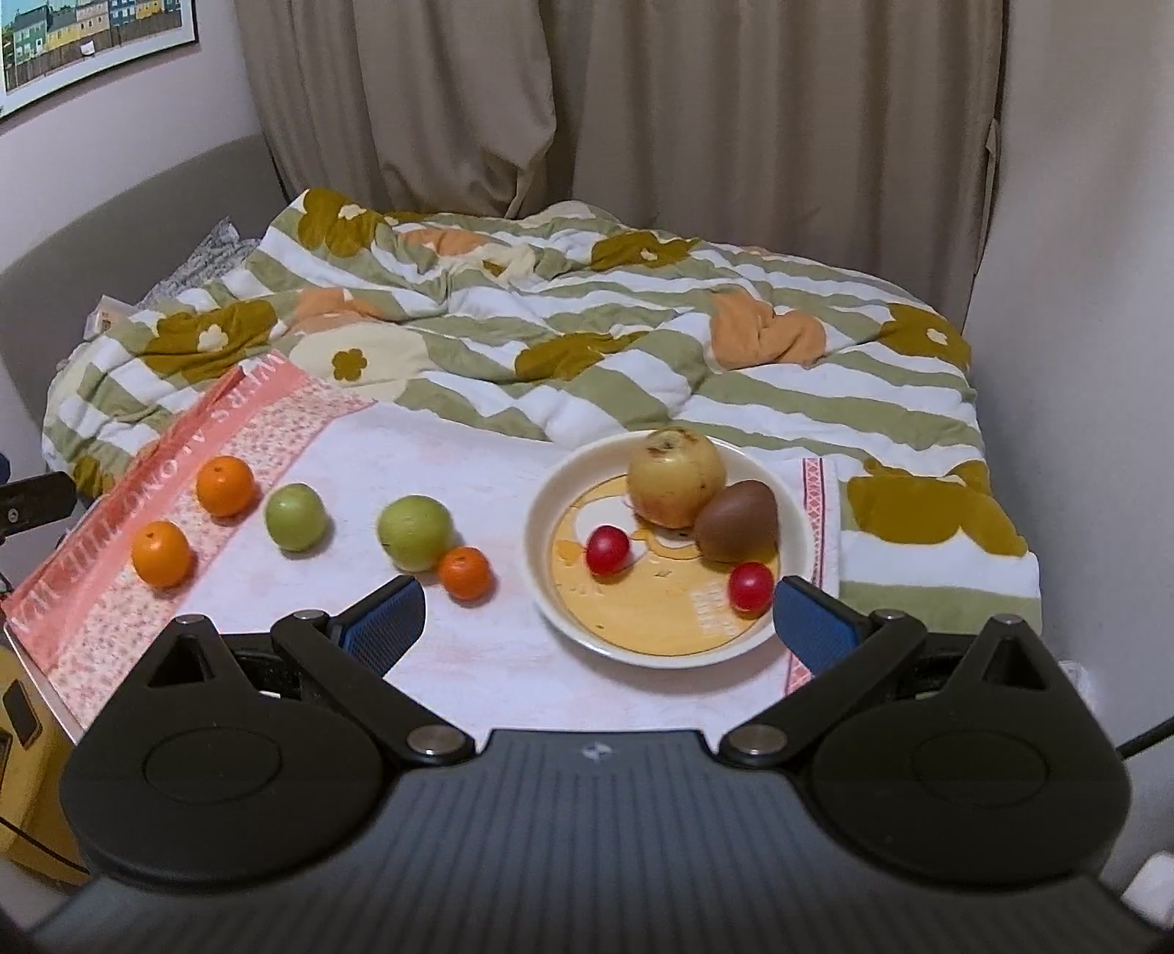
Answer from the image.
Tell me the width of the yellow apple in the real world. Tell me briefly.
About 6.4 centimeters across.
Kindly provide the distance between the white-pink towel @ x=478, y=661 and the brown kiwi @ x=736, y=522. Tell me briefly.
About 19.1 centimeters apart.
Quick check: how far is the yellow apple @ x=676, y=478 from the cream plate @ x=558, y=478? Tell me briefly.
It's about 9.1 centimeters.
